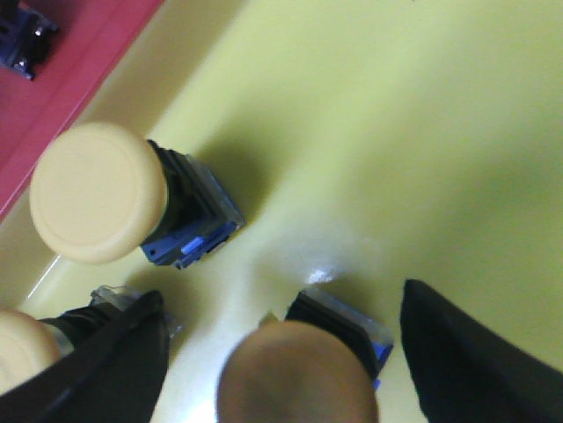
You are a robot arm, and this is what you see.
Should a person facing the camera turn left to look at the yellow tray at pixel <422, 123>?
yes
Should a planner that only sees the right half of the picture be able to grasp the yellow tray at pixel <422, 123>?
yes
